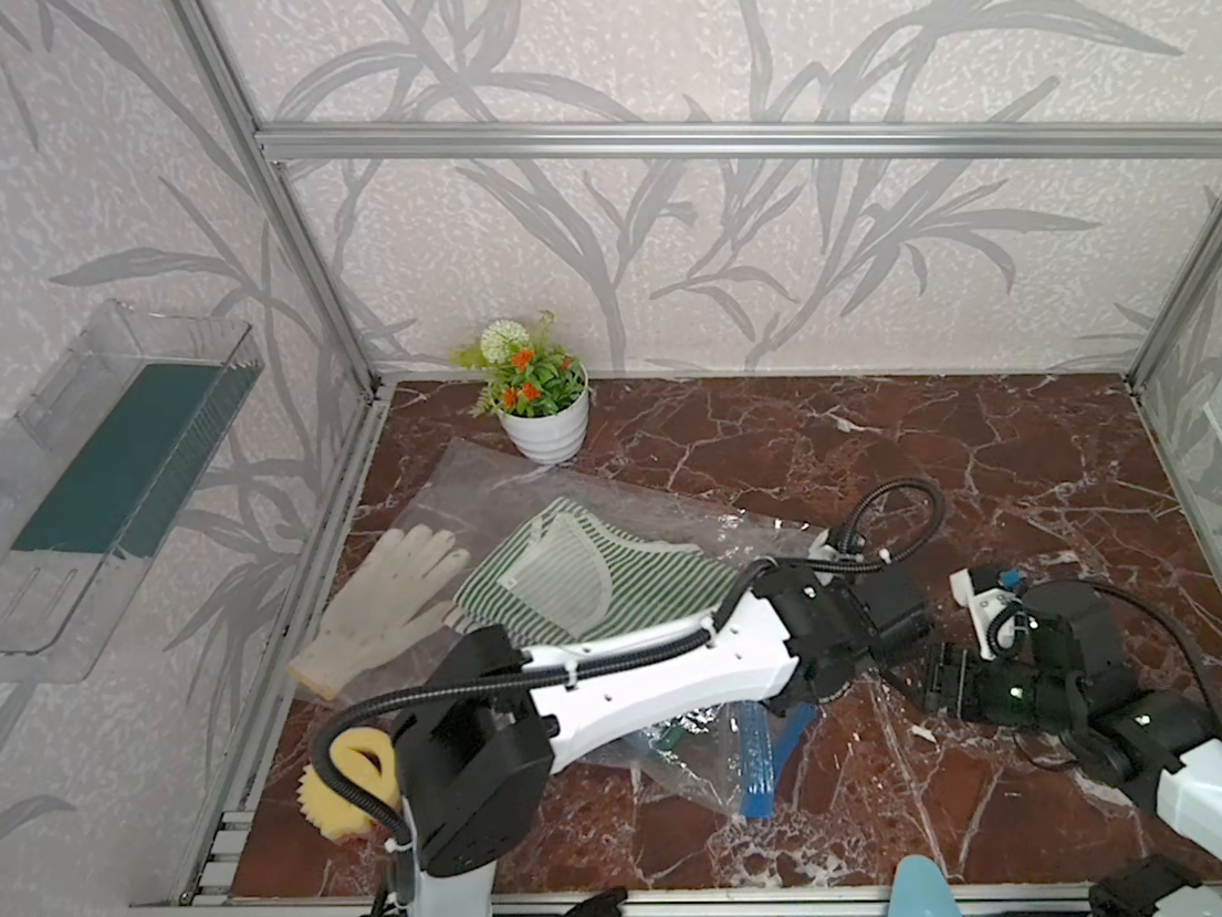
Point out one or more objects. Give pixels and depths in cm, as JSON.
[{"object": "white work glove", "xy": [406, 568], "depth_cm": 101.6}]
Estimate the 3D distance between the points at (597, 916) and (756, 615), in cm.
40.3
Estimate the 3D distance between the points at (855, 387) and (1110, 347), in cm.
39.6
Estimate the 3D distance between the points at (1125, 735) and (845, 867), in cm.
34.5
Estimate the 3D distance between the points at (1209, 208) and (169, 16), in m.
1.224
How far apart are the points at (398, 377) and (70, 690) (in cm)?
62.8
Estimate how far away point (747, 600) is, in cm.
56.2
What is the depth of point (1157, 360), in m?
1.219
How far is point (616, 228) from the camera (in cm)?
108.3
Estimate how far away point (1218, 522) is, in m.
1.103
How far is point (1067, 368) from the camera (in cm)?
127.2
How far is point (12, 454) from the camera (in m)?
0.652
